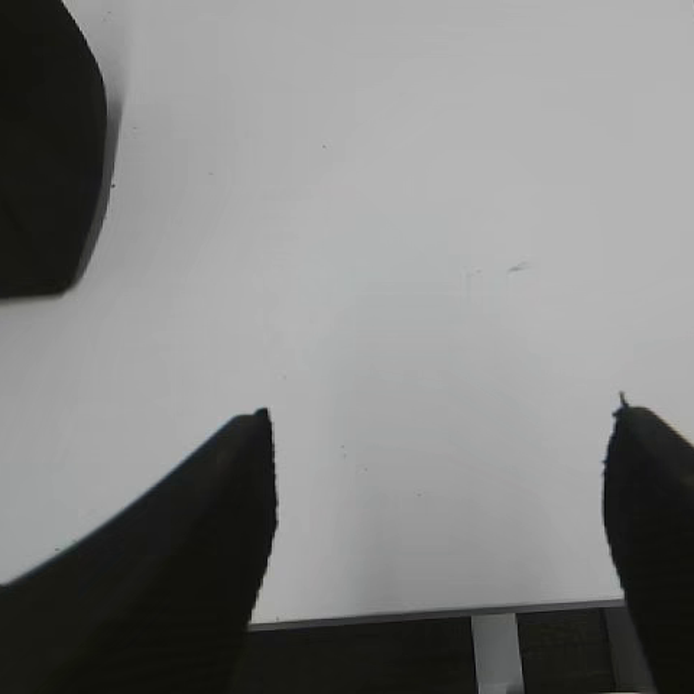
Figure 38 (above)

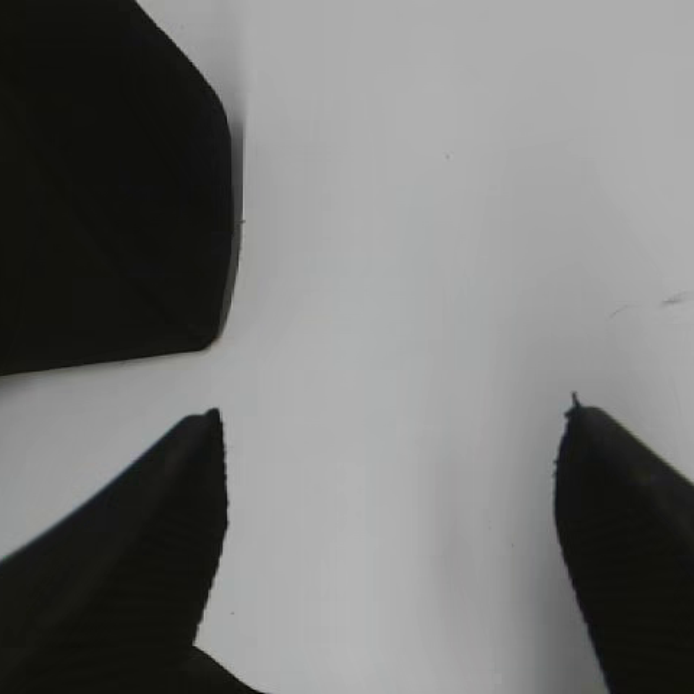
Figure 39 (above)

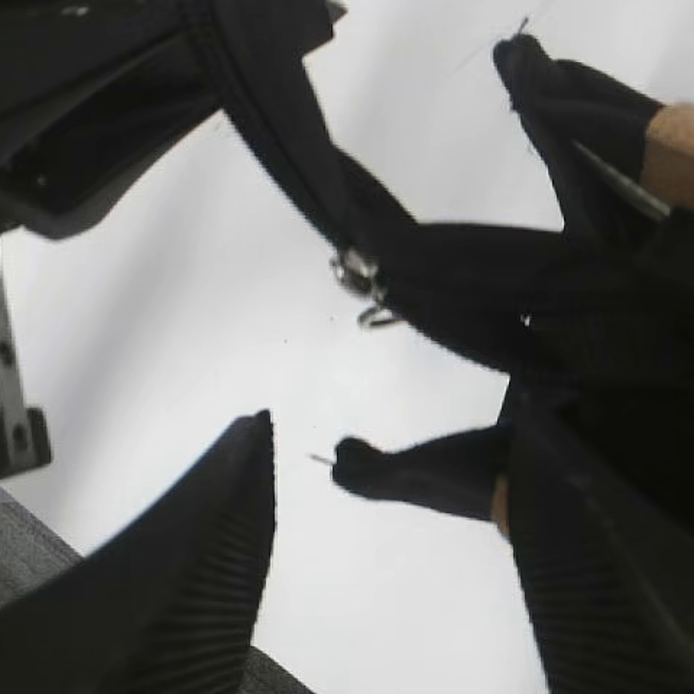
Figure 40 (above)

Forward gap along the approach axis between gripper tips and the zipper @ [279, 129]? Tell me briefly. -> 0.020 m more.
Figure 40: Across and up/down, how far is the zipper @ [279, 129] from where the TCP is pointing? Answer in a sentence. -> It needs 0.018 m to the left and 0.054 m up.
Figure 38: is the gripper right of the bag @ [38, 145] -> yes
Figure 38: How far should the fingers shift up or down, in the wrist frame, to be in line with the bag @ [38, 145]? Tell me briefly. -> 0.008 m up relative to the gripper axis.
